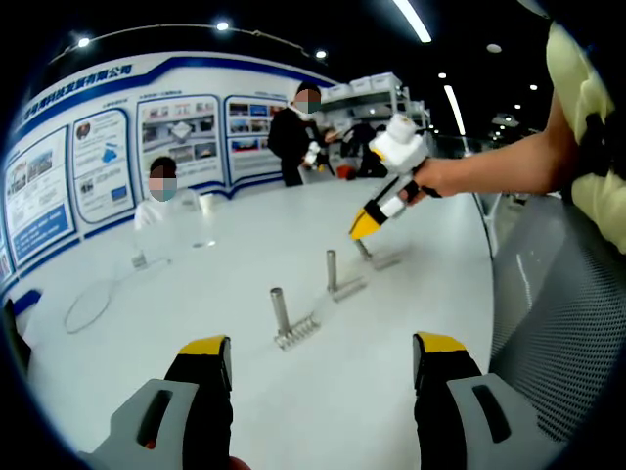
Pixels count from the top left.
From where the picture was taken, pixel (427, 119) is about 2848 mm away.
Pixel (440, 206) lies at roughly 709 mm from the camera.
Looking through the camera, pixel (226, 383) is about 70 mm away.
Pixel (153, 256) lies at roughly 424 mm from the camera.
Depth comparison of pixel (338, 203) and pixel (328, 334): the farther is pixel (338, 203).
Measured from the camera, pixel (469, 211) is 630 mm away.
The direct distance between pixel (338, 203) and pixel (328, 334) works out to 638 mm.
